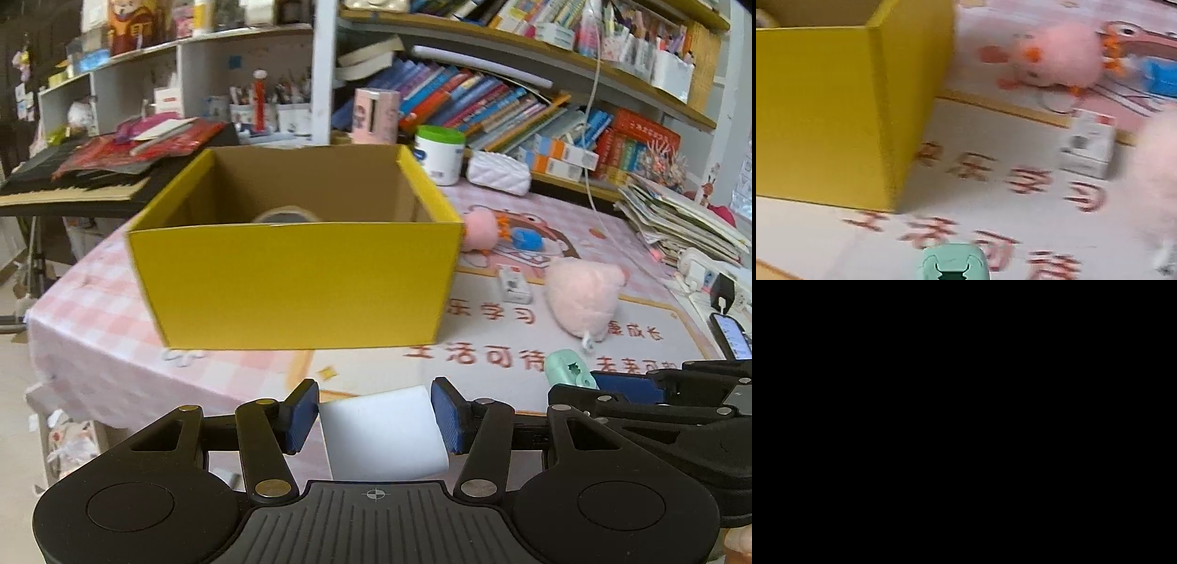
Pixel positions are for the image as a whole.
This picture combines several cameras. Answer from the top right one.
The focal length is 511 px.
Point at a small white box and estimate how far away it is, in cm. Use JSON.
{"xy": [1090, 145], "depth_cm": 32.4}
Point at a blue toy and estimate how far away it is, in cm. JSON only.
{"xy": [1164, 77], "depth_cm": 38.6}
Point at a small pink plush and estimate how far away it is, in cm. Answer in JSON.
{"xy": [1059, 53], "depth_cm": 37.3}
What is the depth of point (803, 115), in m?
0.26
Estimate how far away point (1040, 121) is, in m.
0.37
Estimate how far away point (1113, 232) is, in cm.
28.8
